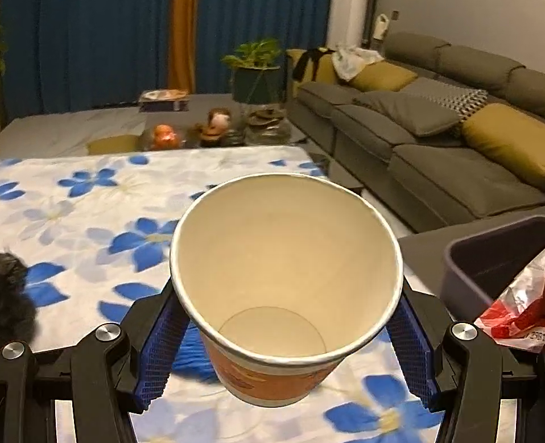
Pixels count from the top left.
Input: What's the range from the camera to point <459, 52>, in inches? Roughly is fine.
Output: Estimated at 74 in.
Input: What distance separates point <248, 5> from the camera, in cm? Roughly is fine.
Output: 279 cm.
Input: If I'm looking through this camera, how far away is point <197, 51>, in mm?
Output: That's 2902 mm.
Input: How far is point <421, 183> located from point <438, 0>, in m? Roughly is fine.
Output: 1.85 m or so.
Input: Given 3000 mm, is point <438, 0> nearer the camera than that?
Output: Yes
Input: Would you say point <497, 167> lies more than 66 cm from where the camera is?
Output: Yes
